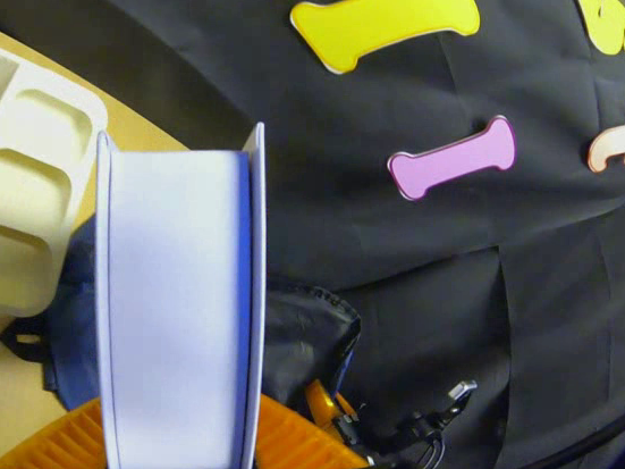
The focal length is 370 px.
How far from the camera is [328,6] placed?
15.49 inches

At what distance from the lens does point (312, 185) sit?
0.795 m

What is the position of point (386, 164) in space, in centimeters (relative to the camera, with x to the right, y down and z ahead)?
(15.7, -15.7, 71.5)

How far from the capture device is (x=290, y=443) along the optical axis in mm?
93

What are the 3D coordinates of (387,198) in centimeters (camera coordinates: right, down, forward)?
(17.9, -9.3, 82.7)

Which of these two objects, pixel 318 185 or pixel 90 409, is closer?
pixel 90 409

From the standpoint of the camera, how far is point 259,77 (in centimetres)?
50.6

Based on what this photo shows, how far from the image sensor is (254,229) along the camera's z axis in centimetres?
8.6

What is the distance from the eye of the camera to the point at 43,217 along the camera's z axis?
8.94 inches

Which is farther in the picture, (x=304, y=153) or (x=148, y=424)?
(x=304, y=153)

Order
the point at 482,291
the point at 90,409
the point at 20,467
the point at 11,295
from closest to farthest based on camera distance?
the point at 20,467 < the point at 90,409 < the point at 11,295 < the point at 482,291

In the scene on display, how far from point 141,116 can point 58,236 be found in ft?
1.347

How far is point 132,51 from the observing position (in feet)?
1.349

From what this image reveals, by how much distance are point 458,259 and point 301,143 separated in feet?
1.873

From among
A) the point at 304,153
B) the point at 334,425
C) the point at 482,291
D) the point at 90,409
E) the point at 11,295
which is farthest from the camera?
the point at 482,291

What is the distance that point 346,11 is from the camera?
0.404 m

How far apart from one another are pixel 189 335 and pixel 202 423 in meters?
0.028

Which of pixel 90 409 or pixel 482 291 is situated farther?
pixel 482 291

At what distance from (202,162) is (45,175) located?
236 mm

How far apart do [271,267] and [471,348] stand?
691mm

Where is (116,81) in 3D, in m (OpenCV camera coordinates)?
(-0.287, -0.285, 0.460)

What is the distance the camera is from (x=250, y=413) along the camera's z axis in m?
0.081

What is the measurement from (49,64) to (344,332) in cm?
61.3
